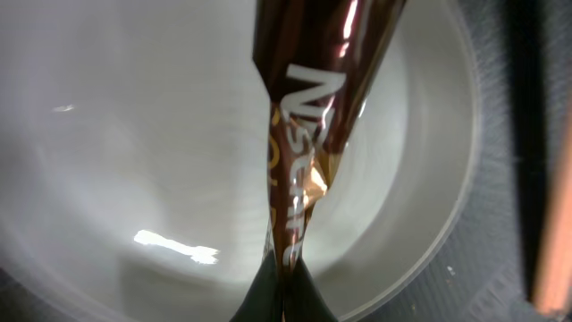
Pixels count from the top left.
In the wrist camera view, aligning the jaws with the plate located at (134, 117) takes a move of 5.9 centimetres to the left and 3.8 centimetres up.
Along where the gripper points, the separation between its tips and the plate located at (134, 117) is 3.8 centimetres.
